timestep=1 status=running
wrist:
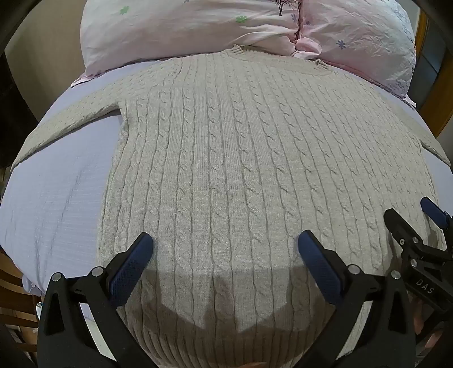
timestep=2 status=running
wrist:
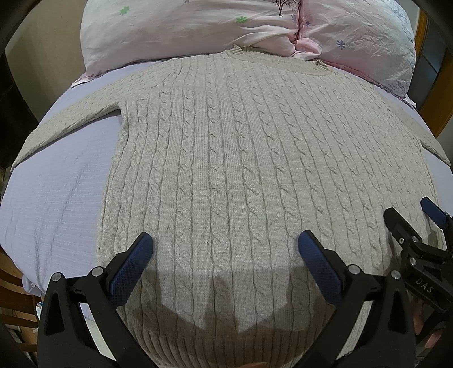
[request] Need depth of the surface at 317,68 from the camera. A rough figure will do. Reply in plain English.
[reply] The depth is 10 inches.
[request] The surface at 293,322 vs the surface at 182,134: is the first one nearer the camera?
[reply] yes
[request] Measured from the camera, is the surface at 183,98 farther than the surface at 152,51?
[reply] no
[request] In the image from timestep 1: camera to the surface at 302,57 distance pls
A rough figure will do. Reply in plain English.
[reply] 11 inches, roughly.
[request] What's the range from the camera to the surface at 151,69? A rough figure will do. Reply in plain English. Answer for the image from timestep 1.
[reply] The camera is 10 inches from the surface at 151,69.
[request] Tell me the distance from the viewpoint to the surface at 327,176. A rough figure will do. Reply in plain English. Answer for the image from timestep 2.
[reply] 5 inches from the camera.
